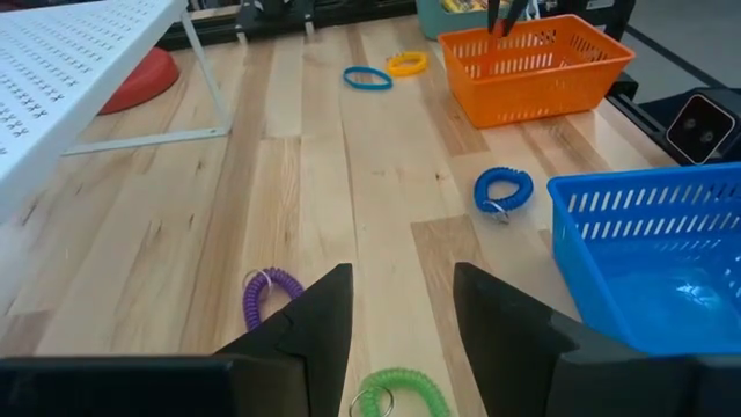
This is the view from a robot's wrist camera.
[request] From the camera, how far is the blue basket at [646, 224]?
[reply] Depth: 24.6 cm.
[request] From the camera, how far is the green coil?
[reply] Depth: 21.0 cm.
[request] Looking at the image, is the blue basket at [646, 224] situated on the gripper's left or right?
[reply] Right for the blue basket at [646, 224].
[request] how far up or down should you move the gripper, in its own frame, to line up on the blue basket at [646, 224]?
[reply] It's 3.6 cm down.
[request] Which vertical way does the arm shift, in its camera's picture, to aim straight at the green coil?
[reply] Direction: down.
